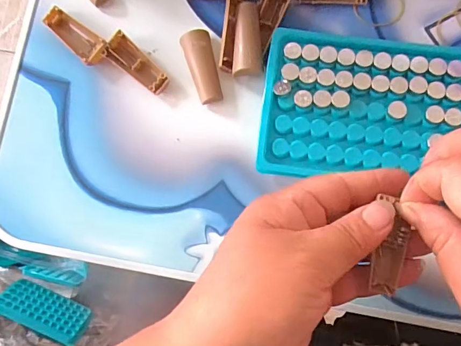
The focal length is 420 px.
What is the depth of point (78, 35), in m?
0.294
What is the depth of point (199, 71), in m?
0.285
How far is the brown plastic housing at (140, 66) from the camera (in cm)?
29.3
